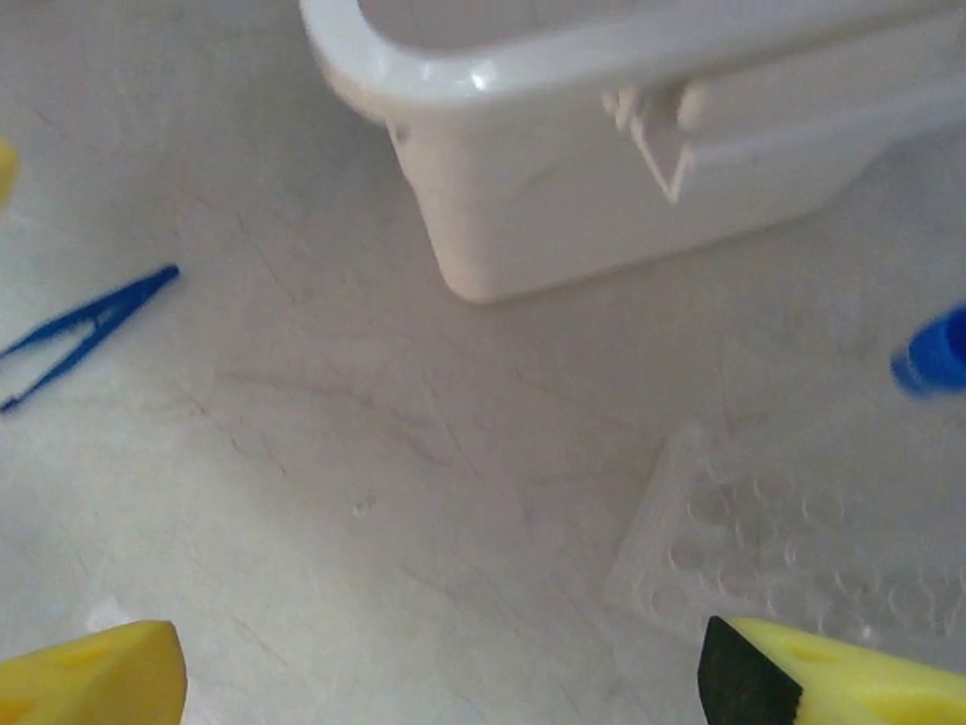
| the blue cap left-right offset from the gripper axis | 98 millimeters to the right |
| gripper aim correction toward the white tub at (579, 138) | 39 millimeters to the right; 58 millimeters up |
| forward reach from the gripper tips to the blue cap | 52 millimeters |
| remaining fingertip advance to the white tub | 127 millimeters |
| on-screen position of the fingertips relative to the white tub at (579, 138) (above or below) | below |
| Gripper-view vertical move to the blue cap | up |
